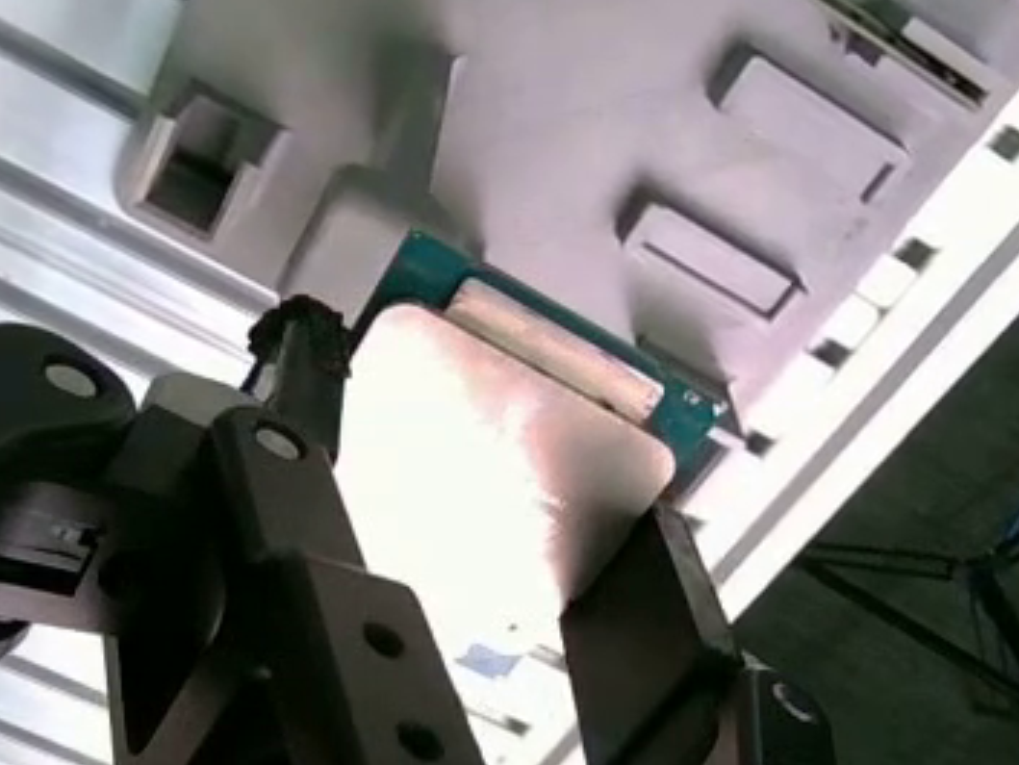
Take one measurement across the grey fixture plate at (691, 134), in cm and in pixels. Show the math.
Real span ≈ 24.0 cm
Edge pixels: (142, 125), (991, 125)
Span in the image = 991 − 142 = 849 px
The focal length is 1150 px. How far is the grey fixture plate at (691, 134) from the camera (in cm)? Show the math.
Distance = focal length × real span / span in the image = 1150 × 24.0 / 849 = 32.5 cm
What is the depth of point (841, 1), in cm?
30.0
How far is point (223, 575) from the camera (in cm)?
10.0
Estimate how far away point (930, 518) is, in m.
1.375
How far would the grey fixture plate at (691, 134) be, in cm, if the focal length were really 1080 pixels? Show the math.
Distance = focal length × real span / span in the image = 1080 × 24.0 / 849 = 30.5 cm
